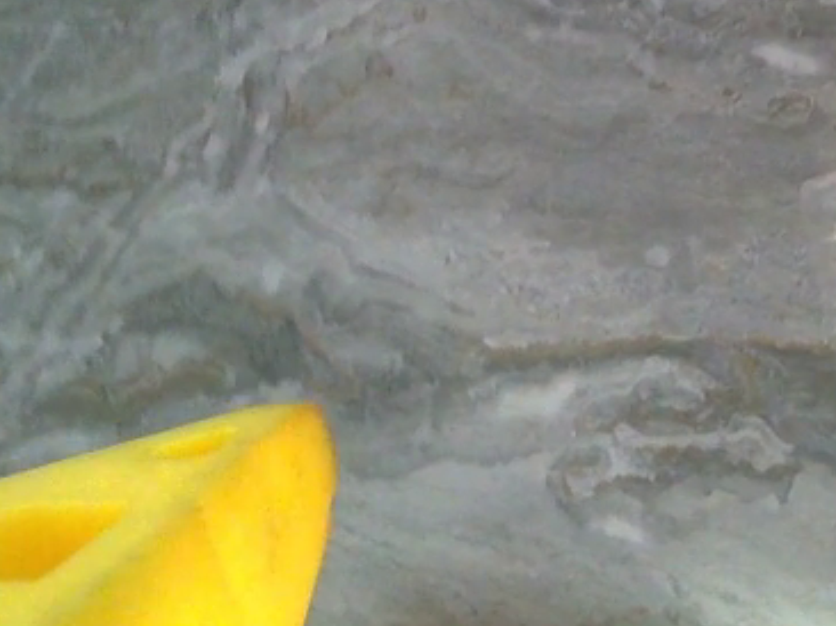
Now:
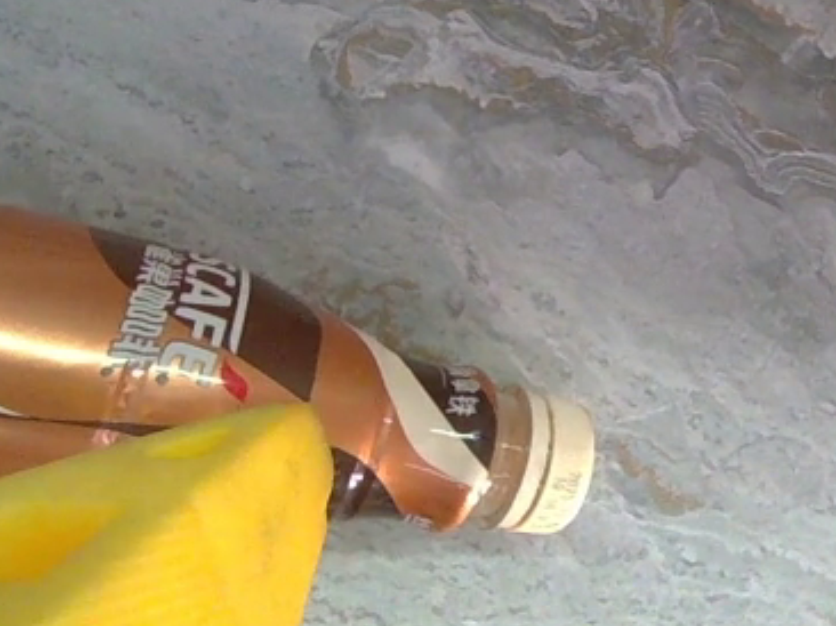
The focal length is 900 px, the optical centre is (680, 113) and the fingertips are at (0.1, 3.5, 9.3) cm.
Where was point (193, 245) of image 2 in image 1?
[512, 623]
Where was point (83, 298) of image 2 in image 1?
out of view
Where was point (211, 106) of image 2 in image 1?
[503, 533]
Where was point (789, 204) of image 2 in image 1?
out of view
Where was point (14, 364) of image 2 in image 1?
out of view
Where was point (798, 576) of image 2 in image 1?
out of view
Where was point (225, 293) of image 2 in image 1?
out of view
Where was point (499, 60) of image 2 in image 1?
[653, 447]
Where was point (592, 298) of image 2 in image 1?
[760, 586]
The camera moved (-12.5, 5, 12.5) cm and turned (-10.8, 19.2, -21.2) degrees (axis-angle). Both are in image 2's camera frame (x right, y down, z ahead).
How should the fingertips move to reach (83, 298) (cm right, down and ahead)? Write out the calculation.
Match in image 1: out of view, so can't triangulate
Estimated depth ≈ 15.9 cm
Right of the camera ≈ -10.7 cm
Down from the camera ≈ 3.3 cm
From the fingertips = (right, down, depth) - fingertips = (-10.7, 3.3, 15.9) - (0.1, 3.5, 9.3) = (-10.8, -0.2, 6.6) cm
Is that point where the fingertips would close? no
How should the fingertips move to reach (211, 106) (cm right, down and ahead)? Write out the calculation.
Match in image 1: (503, 533)
Lens distortion: small
With the camera's turn undone = (503, 533) rotated by (10.8, -19.2, 21.2) degrees = (53, 235)
Parallax in x = 53 - 211 = -158 px
Pixels from centre = 53 - 680 = -627 px
Depth = (focal length × move right - pixels from centre × move ahead) / parallax = (900 × (-12.5) - (-627) × 12.5) / (-158) = (-11250 - (-7837.5)) / (-158) = -3412.5 / (-158) = 21.6 cm
Right of the camera = (x - centre x) × depth / focal length = (211 - 680) × 21.6 / 900 = -11.3 cm
Down from the camera = (y - centre y) × depth / focal length = (106 - 113) × 21.6 / 900 = -0.2 cm
From the fingertips = (right, down, depth) - fingertips = (-11.3, -0.2, 21.6) - (0.1, 3.5, 9.3) = (-11.4, -3.7, 12.3) cm
Is that point where the fingertips would close? no
